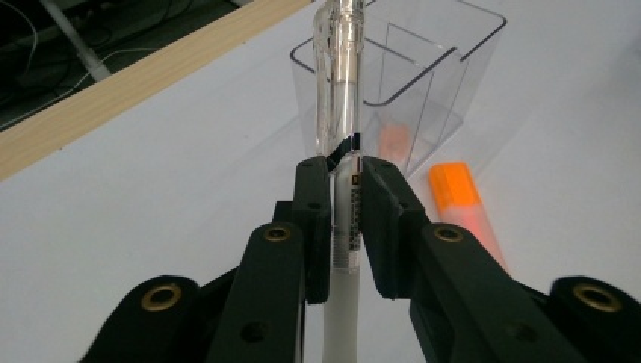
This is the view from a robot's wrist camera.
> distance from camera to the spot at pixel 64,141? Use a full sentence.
The picture puts the spot at pixel 64,141 at a depth of 31.4cm.
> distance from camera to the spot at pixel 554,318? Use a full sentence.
The picture puts the spot at pixel 554,318 at a depth of 5.9cm.
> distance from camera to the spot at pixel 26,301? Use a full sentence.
The picture puts the spot at pixel 26,301 at a depth of 20.8cm.
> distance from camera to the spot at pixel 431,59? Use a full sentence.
The picture puts the spot at pixel 431,59 at a depth of 20.8cm.
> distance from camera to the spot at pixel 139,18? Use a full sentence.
The picture puts the spot at pixel 139,18 at a depth of 163.5cm.
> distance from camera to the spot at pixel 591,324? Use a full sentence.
The picture puts the spot at pixel 591,324 at a depth of 5.2cm.
